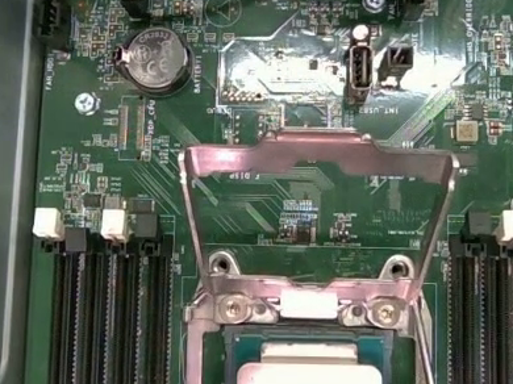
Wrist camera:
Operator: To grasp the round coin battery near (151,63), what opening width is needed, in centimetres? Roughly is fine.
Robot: About 2 centimetres.
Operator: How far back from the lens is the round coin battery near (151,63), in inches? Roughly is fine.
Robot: 7 inches, roughly.
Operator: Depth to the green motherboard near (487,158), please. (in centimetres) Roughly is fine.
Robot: That's 17 centimetres.
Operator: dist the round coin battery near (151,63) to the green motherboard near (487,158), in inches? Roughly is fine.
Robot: That's roughly 4 inches.
